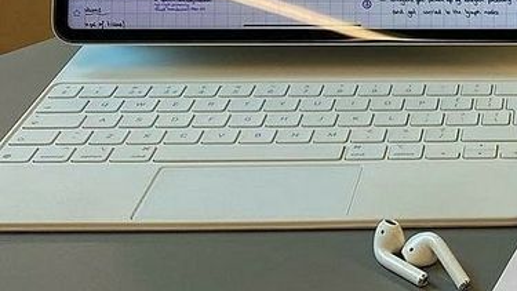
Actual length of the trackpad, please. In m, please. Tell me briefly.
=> The maximum extent of the trackpad is roughly 0.104 m.
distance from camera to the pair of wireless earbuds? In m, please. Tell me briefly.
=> The distance between the lens and the pair of wireless earbuds is 0.890 m.
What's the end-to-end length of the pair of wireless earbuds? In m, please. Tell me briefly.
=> The longest measurement of the pair of wireless earbuds is around 0.049 m.
